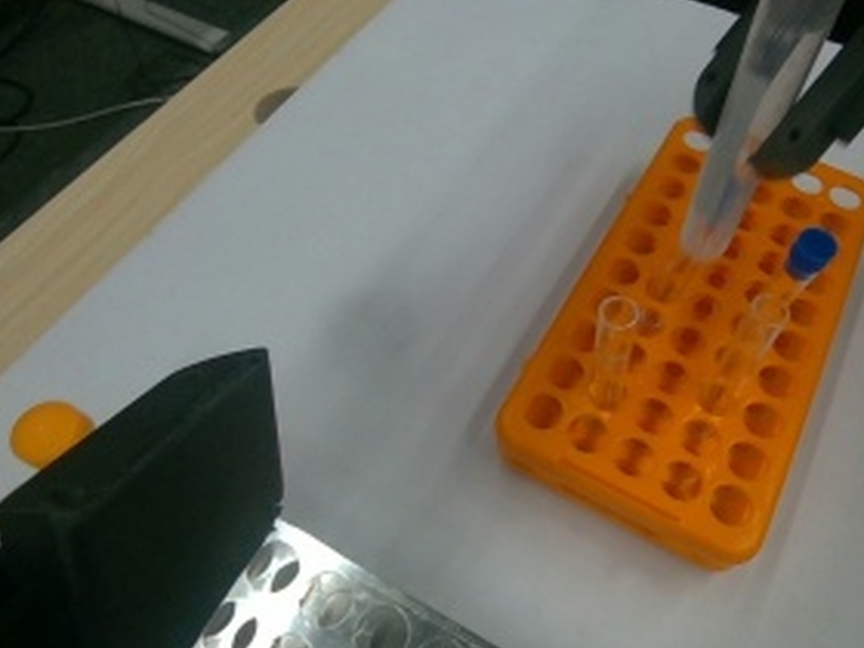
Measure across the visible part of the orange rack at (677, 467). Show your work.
Physical size ≈ 12.4 cm
Edge pixels: (585, 275), (817, 390)
Size in pixels = √((817 - 585)² + (390 - 275)²) = 259 px
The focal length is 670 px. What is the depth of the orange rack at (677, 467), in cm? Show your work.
Distance from the camera = focal length × physical size / size in pixels = 670 × 12.4 / 259 = 32.1 cm
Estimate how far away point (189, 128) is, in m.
0.488
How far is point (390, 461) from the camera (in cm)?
33.9
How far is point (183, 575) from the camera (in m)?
0.071
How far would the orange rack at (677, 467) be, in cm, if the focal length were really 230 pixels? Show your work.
Distance from the camera = focal length × physical size / size in pixels = 230 × 12.4 / 259 = 11.0 cm
